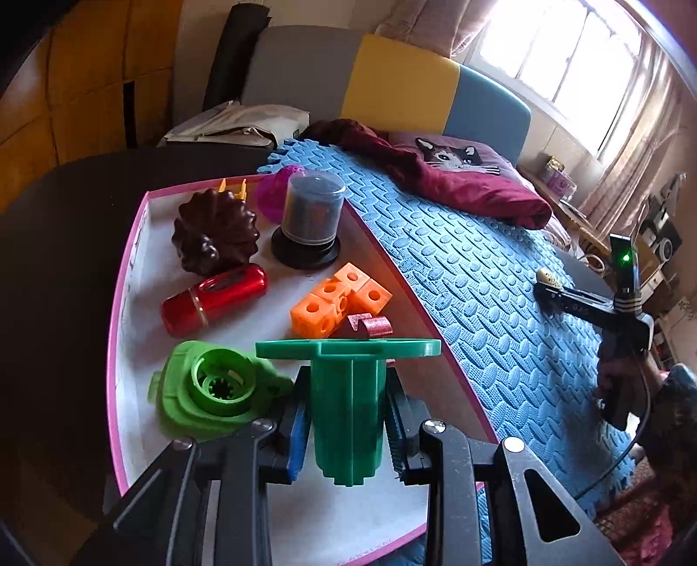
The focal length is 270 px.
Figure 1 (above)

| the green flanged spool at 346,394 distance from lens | 3.6 inches |
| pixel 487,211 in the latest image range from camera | 14.8 inches |
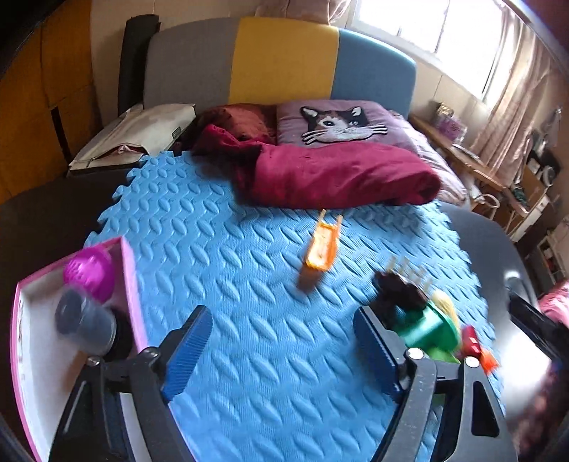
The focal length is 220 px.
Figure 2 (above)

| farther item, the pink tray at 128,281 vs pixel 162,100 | Pixel 162,100 |
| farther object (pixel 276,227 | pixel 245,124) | Pixel 245,124 |
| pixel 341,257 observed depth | 9.1 inches |
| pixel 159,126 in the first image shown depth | 31.7 inches |
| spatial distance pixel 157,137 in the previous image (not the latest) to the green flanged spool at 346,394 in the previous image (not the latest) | 55.3 inches |
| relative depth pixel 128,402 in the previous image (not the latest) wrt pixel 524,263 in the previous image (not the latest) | -9.0 inches |
